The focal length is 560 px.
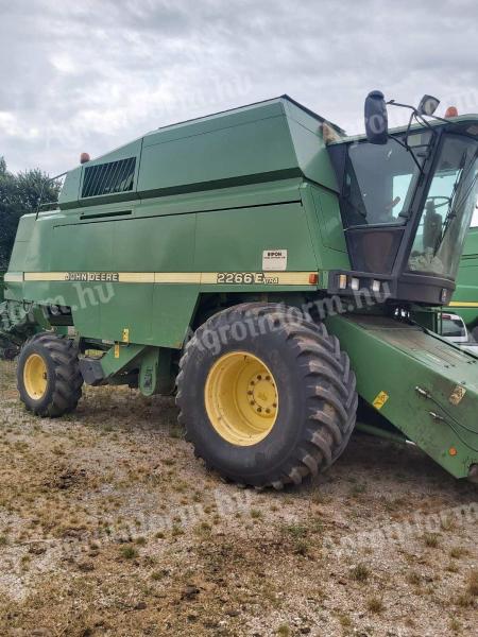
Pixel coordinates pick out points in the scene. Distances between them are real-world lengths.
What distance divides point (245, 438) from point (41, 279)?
14.1 ft

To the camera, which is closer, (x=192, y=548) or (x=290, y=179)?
(x=192, y=548)

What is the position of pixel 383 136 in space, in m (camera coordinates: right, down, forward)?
(1.11, -1.40, 4.27)

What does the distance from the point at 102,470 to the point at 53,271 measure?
3.40 m

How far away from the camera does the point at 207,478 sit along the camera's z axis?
460 centimetres

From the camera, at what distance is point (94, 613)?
8.37 ft

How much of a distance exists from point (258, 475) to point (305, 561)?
1.18m

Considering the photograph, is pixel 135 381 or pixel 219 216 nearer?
pixel 219 216

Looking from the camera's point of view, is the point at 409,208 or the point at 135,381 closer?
the point at 409,208

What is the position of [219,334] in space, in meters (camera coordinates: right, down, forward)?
(-0.16, 0.14, 4.68)

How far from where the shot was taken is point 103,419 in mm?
6863

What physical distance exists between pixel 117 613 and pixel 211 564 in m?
0.64

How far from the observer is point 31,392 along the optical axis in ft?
23.9

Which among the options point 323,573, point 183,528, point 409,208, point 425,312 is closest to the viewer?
point 323,573

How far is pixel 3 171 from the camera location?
993 inches

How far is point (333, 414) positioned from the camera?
13.2 feet

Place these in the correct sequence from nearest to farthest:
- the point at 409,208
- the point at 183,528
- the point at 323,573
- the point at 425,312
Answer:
1. the point at 323,573
2. the point at 183,528
3. the point at 409,208
4. the point at 425,312

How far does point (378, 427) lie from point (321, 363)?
1519 mm

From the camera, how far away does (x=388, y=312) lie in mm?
5621

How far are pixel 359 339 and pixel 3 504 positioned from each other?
9.66 feet

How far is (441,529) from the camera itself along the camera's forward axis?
143 inches

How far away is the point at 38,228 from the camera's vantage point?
7.63m

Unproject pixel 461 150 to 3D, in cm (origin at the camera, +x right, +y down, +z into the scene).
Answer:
(191, -145, 479)
